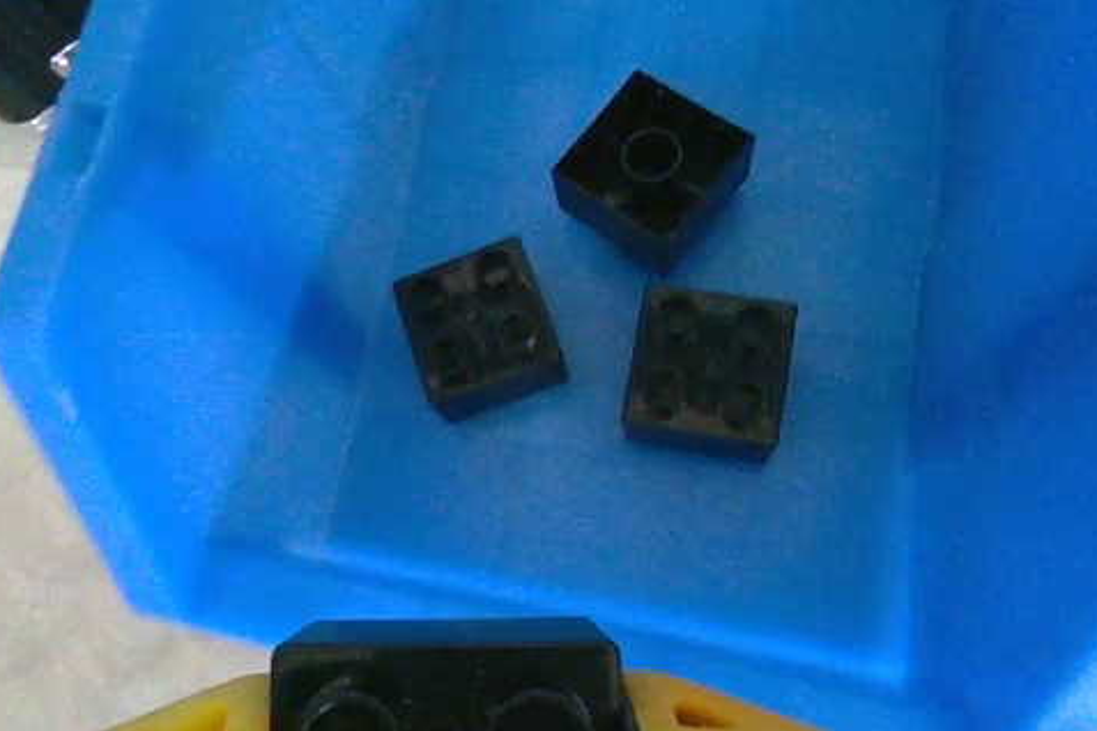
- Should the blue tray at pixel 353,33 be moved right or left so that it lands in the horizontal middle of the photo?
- right
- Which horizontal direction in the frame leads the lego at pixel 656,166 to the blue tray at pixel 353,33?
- left
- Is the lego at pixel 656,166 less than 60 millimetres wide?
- yes
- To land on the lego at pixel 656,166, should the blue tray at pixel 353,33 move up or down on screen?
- down
